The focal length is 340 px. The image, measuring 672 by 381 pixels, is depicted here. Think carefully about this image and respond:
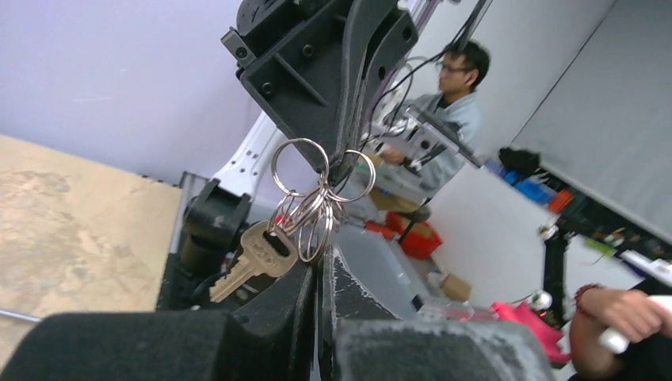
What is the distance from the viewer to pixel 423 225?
10.355 ft

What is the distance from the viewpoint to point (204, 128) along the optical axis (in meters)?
0.704

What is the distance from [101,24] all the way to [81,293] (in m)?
0.448

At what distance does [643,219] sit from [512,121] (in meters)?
1.076

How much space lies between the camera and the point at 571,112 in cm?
250.4

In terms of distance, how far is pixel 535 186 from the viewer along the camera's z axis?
2598mm

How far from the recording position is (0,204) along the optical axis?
45.7 cm

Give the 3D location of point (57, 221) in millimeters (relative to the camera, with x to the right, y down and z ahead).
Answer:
(-404, 39, 479)

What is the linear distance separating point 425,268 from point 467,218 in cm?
57.0

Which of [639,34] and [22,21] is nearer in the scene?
[22,21]

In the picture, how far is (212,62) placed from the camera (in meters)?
0.645

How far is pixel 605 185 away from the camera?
2.241 meters

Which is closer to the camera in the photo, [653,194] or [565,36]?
[653,194]

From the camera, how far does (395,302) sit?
72.8 cm

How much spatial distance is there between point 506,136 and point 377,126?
2313 millimetres

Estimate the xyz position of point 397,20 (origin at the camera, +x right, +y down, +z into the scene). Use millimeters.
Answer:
(32, -100, 196)

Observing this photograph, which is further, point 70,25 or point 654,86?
point 654,86

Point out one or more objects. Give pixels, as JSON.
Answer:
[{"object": "brass key", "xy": [252, 258]}]
